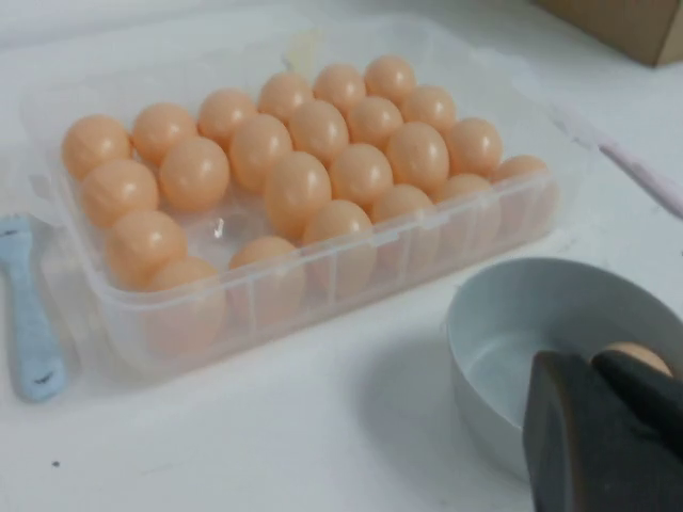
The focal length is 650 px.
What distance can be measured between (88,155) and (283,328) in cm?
17.4

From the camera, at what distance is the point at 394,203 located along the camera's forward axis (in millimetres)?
391

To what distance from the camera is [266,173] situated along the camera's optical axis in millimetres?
420

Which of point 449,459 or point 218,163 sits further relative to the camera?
point 218,163

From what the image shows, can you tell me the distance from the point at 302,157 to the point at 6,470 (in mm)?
232

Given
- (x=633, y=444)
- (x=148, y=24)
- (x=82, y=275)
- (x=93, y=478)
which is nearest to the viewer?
(x=633, y=444)

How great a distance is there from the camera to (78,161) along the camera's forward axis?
0.41 meters

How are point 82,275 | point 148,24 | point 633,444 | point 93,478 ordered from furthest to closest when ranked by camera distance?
point 148,24 > point 82,275 > point 93,478 > point 633,444

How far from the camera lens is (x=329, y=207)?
0.39m

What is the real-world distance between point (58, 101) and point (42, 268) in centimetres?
11.4

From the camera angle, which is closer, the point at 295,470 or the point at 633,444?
the point at 633,444

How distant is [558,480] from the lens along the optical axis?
9.9 centimetres

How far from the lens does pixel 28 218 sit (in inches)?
17.74

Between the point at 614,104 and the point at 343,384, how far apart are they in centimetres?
42.2

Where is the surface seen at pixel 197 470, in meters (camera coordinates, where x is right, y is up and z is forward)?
(-0.069, -0.099, 0.311)

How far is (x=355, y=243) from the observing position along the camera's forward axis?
34.4 cm

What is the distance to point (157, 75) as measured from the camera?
0.46m

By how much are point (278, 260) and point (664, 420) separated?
0.827 ft

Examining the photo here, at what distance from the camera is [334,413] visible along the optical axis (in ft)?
1.11

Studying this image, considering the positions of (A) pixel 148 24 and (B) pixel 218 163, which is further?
(A) pixel 148 24

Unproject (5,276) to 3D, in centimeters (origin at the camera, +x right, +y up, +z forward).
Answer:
(-20.9, -0.9, 40.5)

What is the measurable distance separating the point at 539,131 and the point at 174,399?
0.30m

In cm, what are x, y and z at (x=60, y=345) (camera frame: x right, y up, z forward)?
(-15.8, -4.6, 36.5)
